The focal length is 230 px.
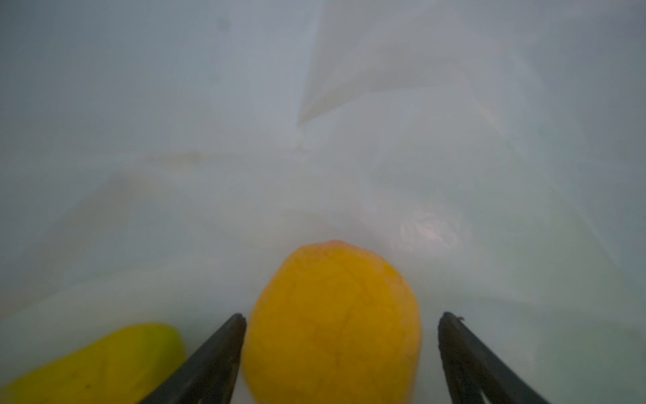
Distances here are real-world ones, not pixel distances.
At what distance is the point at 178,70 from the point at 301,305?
258mm

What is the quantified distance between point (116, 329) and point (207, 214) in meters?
0.070

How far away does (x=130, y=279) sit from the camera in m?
0.133

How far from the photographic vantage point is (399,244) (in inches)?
5.54

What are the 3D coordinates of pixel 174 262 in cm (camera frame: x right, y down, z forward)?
(-10.2, 3.8, 13.7)

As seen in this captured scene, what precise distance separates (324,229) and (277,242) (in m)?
0.031

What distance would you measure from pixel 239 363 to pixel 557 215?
19.8 centimetres

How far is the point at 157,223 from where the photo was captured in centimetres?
14.9

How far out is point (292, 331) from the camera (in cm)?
7.6

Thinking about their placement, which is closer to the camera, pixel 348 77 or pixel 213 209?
pixel 213 209

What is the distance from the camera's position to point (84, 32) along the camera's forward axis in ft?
0.831

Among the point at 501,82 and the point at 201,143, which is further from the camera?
the point at 501,82

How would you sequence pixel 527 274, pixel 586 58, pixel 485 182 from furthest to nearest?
1. pixel 586 58
2. pixel 485 182
3. pixel 527 274

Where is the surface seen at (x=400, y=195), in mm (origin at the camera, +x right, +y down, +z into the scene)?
(41, -1, 156)

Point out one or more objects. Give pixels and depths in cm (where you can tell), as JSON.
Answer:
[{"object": "yellow-green fruit", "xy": [98, 361], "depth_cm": 9.3}, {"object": "orange fruit", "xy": [332, 349]}]

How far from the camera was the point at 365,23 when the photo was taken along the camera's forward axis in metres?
0.257

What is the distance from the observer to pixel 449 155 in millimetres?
172

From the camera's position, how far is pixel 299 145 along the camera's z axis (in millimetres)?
177
